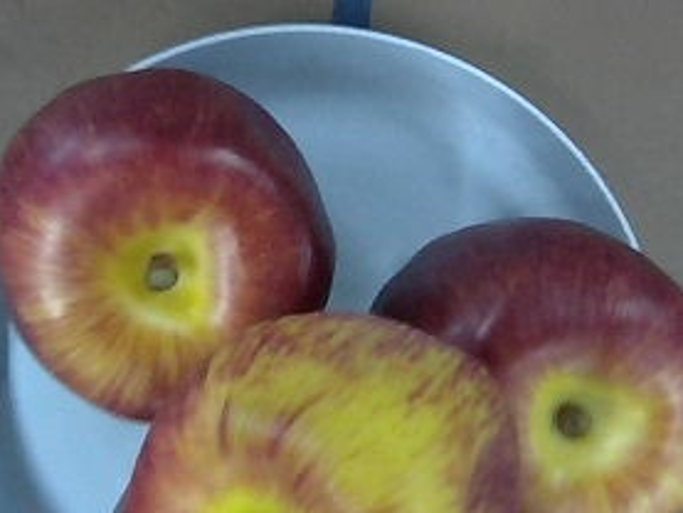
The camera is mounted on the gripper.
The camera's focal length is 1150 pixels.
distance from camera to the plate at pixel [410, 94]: 28.9cm
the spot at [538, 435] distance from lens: 24.5cm
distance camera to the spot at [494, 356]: 24.2cm
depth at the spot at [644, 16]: 30.4cm
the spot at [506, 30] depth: 30.1cm
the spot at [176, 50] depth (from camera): 27.1cm
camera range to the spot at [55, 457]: 30.1cm
